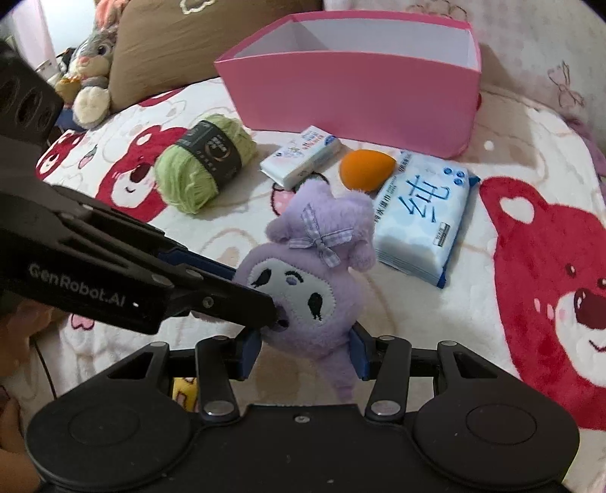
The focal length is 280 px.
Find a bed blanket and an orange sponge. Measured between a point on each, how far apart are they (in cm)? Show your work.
Bed blanket: pixel (474, 303), depth ≈ 17.5 cm
Orange sponge: pixel (365, 167), depth ≈ 22.8 cm
Gap in the image plane ≈ 13.2 cm
Depth gap = 22.8 - 17.5 = 5.3 cm
Distance = sqrt(gap in the image plane^2 + depth gap^2) = sqrt(13.2^2 + 5.3^2) = 14.2 cm
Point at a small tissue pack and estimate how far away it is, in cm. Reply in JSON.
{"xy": [303, 155], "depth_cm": 27.4}
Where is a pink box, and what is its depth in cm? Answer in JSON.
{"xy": [352, 102], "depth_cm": 24.6}
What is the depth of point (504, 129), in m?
0.250
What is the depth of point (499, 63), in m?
0.252
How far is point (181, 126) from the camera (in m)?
0.419
